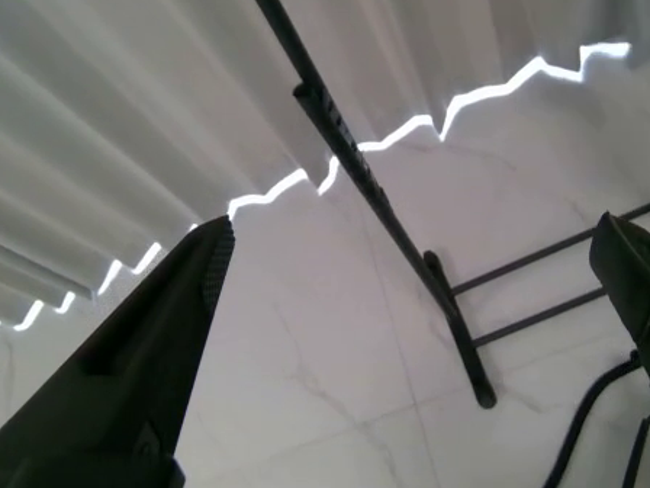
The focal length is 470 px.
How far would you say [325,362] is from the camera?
1.200 metres

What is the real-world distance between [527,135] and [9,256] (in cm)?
159.4

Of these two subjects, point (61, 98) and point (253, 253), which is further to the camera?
point (253, 253)

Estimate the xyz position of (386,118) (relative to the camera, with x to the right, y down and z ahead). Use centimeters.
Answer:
(19.2, -38.8, 144.4)

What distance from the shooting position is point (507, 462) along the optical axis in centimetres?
90.8

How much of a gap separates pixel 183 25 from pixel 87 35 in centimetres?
21.4

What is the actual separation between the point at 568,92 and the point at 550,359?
77.7 centimetres

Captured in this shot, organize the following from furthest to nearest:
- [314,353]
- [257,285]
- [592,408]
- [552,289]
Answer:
1. [257,285]
2. [314,353]
3. [552,289]
4. [592,408]

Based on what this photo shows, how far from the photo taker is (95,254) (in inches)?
64.58

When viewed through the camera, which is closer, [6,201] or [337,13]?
[337,13]

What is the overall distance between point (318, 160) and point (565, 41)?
78.7 cm

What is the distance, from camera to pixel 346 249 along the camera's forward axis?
4.433ft

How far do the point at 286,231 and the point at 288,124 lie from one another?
12.80 inches

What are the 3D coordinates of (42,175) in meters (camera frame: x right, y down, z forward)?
(-0.762, -0.188, 1.357)

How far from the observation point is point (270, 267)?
143.5 centimetres

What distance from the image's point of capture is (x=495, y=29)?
1246mm

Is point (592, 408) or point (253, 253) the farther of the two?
point (253, 253)

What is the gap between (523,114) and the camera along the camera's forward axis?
1308mm

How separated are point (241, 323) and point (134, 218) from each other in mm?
495

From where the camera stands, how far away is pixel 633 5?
3.815ft

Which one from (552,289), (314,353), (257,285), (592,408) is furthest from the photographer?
(257,285)

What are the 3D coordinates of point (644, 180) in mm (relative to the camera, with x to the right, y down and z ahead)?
(772, -153, 1061)

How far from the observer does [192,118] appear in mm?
1343
